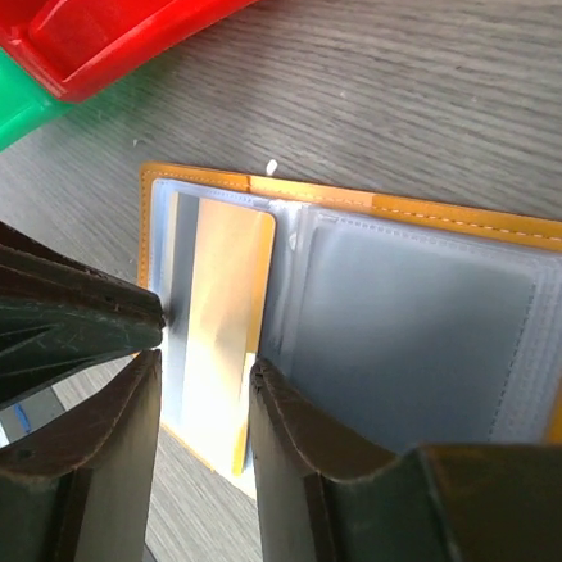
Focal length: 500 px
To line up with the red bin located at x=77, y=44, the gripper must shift left.
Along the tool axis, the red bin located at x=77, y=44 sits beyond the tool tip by 0.075m.
